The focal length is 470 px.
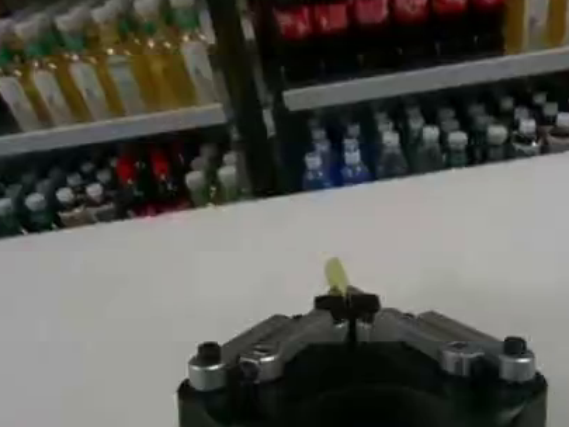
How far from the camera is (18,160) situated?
121.4 cm

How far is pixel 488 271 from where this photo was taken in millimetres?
298

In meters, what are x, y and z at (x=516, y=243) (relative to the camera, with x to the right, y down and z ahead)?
(0.164, 0.021, 0.314)

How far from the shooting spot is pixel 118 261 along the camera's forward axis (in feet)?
1.297

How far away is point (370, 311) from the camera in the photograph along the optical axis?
188 millimetres

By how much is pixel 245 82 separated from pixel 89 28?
333mm

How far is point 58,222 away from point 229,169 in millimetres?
400

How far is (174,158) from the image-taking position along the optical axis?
3.529ft

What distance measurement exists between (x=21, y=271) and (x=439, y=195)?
1.166 ft

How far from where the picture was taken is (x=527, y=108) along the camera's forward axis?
38.27 inches

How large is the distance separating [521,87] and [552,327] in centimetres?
94.4

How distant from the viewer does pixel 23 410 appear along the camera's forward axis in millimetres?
286

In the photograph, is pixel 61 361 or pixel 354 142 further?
pixel 354 142

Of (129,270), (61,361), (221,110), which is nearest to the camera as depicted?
(61,361)

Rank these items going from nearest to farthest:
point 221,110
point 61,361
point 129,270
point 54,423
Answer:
point 54,423 < point 61,361 < point 129,270 < point 221,110

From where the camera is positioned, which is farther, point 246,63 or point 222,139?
point 222,139

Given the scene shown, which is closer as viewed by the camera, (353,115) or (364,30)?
(364,30)

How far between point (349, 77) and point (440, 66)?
170 mm

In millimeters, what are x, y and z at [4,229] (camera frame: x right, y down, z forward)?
(-607, 35, 1085)

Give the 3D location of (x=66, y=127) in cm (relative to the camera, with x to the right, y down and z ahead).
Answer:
(-42.1, -16.9, 95.1)

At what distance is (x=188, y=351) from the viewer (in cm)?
29.7

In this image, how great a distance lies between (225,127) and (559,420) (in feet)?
3.304

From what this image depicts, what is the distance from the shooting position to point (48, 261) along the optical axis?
417 millimetres
